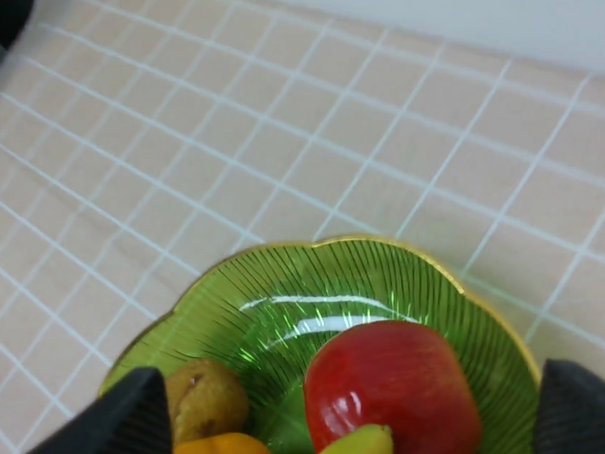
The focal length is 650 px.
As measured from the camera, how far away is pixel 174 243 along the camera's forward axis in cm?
39.8

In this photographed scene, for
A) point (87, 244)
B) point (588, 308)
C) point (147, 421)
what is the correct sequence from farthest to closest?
1. point (87, 244)
2. point (588, 308)
3. point (147, 421)

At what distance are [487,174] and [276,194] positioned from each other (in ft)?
0.399

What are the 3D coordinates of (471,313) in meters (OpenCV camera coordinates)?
(0.072, 0.037, 0.276)

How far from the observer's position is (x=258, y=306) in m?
0.349

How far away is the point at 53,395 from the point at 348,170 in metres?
0.212

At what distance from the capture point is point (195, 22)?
1.592 feet

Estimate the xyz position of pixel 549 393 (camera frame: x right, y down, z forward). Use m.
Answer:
(0.040, 0.027, 0.104)

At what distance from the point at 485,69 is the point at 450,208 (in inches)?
3.60

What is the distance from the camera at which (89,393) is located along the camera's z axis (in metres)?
0.367

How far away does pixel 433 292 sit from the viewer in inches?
11.63

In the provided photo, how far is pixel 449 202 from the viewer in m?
0.350

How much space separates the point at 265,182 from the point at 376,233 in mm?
81

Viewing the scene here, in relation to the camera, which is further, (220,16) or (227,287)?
(220,16)

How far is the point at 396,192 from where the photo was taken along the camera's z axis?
364mm

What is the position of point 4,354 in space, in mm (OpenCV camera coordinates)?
(-181, 78, 400)

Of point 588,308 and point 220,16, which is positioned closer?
point 588,308

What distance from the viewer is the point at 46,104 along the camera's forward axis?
502 millimetres

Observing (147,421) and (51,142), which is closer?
(147,421)

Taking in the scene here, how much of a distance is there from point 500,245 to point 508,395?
89 mm

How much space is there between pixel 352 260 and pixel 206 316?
0.280 ft

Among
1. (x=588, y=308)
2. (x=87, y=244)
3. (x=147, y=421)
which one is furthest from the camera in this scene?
(x=87, y=244)

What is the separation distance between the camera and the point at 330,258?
0.328 metres
